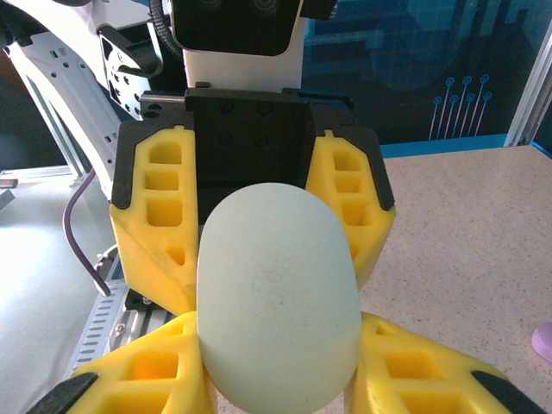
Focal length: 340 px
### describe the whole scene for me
A pale, smooth, rounded object sits between yellow gripper fingers, close to the camera. Behind it are black and white robot parts, a speckled beige surface on the right and a grey metallic surface on the left. A dark blue panel with a circuit-like pattern is at the back, and part of a purple object shows at the right edge.

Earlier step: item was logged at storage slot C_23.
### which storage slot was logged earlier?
The logged storage slot was C_23.

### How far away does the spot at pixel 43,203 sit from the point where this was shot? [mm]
It's roughly 702 millimetres from the lens.

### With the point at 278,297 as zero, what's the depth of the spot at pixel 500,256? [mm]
By about 420 millimetres.

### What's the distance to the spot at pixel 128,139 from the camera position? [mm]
The depth is 115 millimetres.

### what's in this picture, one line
A pale rounded object among yellow gripper fingers, with robot hardware and a speckled surface behind it.

